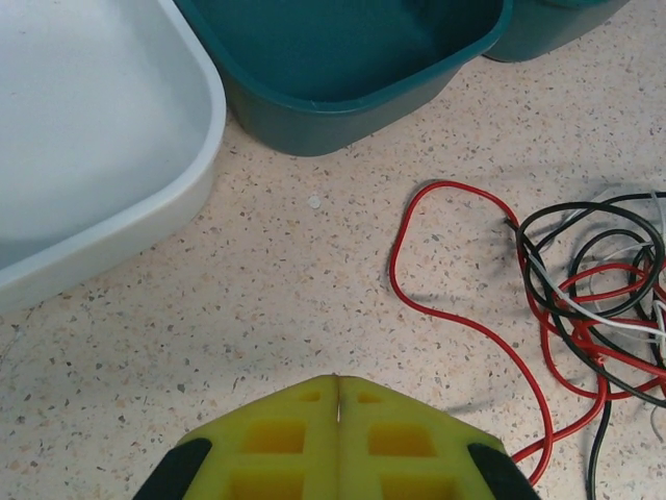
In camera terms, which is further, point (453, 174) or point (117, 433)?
point (453, 174)

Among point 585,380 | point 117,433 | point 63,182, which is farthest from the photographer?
point 585,380

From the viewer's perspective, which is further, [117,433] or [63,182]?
[63,182]

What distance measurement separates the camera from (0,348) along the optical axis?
0.181m

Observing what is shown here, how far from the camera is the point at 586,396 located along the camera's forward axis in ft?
0.729

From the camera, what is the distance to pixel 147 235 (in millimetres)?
173

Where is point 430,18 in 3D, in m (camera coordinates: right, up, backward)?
(0.063, 0.149, -0.259)

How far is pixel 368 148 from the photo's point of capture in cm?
24.4

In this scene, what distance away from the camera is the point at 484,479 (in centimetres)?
5.4

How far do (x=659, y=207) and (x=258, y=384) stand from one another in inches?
11.07

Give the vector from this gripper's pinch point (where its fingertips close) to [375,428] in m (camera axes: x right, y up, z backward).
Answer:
(0.006, 0.003, 0.023)

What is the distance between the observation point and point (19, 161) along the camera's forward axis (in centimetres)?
20.3

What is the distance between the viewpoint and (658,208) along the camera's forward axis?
27.1 cm

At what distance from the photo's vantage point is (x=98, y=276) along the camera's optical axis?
0.197 m

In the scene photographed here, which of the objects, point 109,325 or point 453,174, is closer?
point 109,325

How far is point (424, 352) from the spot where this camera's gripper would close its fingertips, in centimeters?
13.2

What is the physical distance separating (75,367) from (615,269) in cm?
30.4

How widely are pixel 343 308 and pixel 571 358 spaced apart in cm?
13.4

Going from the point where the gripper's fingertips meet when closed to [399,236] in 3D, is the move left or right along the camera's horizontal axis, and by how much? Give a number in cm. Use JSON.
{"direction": "right", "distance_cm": 3.6}

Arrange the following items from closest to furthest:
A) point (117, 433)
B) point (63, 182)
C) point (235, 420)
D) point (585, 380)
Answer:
point (235, 420) < point (117, 433) < point (63, 182) < point (585, 380)

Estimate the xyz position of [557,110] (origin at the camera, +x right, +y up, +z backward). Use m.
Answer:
(0.156, 0.096, -0.279)

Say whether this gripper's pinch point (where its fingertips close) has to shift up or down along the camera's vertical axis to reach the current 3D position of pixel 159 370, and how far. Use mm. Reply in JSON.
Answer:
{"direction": "down", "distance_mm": 23}

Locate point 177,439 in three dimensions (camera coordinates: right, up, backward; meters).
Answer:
(-0.071, -0.086, -0.183)

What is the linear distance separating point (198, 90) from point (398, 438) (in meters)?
0.165

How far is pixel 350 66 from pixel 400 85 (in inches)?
3.47

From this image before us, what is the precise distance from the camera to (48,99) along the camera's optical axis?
0.215 m

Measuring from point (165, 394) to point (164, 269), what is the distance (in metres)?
0.060
